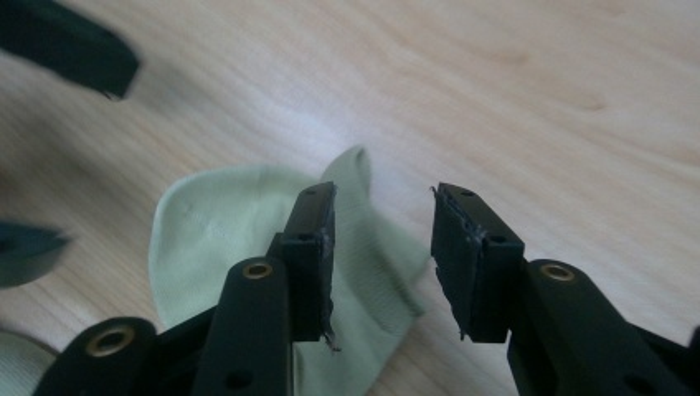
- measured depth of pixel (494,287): 7.4 cm
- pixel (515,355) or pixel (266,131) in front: pixel (515,355)
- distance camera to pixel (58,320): 12.8 cm
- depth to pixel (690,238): 14.7 cm
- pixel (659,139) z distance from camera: 16.4 cm
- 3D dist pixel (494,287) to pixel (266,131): 12.0 cm
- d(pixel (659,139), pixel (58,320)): 26.1 cm
